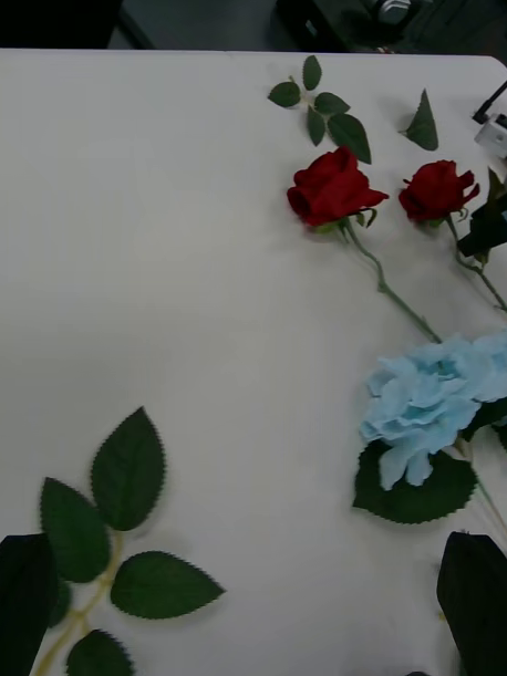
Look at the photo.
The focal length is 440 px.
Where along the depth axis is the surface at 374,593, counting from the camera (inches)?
12.3 inches
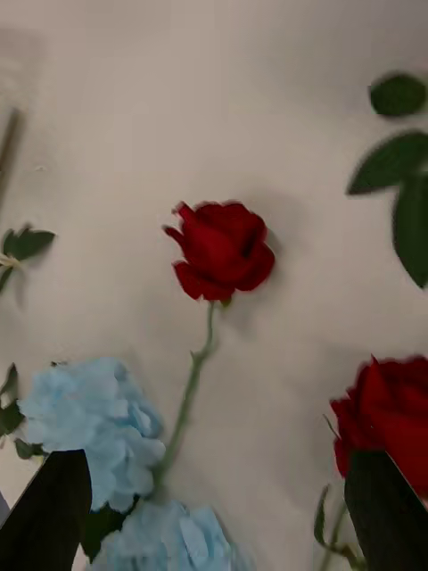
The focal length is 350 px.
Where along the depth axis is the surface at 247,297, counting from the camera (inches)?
12.1 inches
